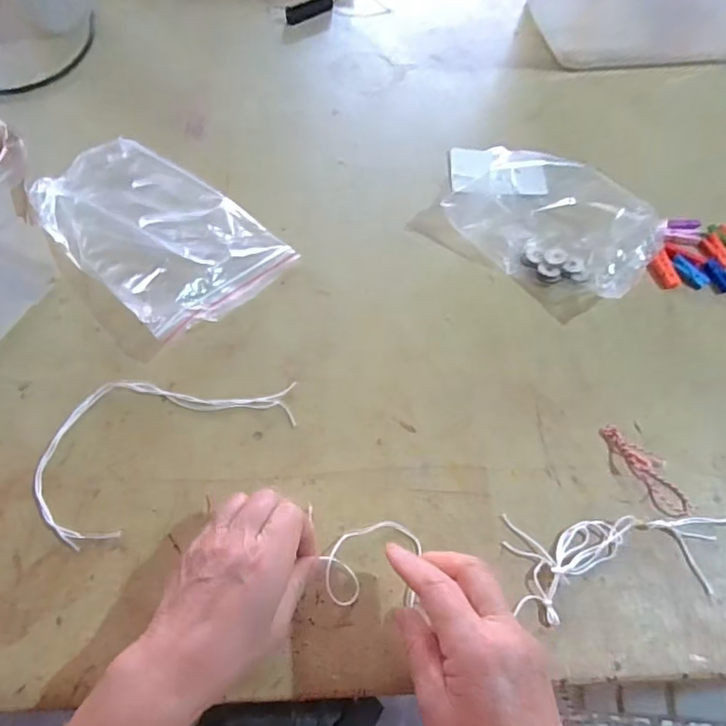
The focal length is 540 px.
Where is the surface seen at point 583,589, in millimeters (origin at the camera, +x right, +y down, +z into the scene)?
(148, 156, 365)

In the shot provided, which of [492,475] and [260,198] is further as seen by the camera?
[260,198]

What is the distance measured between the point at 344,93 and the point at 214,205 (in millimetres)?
234

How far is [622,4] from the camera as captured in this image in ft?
2.143

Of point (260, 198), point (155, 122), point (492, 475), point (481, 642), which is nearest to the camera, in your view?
point (481, 642)

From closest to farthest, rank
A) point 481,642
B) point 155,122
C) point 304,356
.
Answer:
point 481,642 < point 304,356 < point 155,122

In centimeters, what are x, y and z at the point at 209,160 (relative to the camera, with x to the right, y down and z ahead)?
(-15.7, -19.5, 56.6)

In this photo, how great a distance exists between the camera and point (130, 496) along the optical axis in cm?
36.2

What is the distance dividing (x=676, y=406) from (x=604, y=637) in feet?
0.666

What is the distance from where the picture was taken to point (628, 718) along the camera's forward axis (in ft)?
1.948

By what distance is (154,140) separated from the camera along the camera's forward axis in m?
0.580

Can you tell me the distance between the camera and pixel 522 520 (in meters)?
0.390

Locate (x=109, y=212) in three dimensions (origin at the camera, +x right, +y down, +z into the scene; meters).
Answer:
(-0.224, -0.128, 0.479)

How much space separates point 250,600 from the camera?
271 millimetres

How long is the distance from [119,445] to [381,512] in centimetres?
20.2

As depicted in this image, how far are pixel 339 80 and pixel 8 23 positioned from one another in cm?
39.6

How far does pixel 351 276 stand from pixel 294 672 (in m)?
0.326

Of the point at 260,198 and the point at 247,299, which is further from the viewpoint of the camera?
the point at 260,198

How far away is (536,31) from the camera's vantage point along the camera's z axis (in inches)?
28.96

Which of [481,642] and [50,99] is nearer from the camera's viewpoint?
[481,642]

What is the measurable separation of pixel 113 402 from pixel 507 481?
307 millimetres

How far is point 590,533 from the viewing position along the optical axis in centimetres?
38.9

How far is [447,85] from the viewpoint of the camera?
0.675 m
